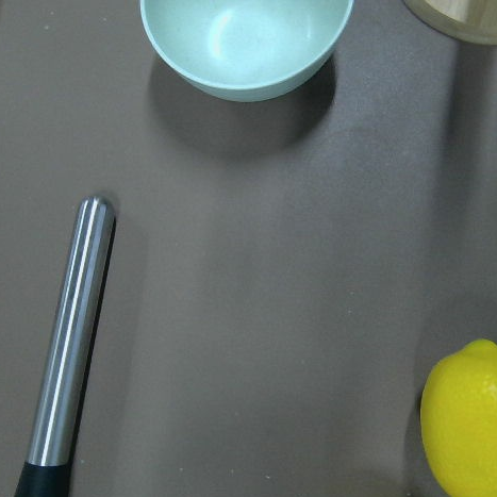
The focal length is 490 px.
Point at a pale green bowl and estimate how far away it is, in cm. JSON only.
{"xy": [243, 50], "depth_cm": 35.5}
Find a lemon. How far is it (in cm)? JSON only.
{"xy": [486, 428], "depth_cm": 24.1}
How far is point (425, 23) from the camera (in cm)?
34.9
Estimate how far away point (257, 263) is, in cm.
33.0
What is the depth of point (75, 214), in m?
0.35
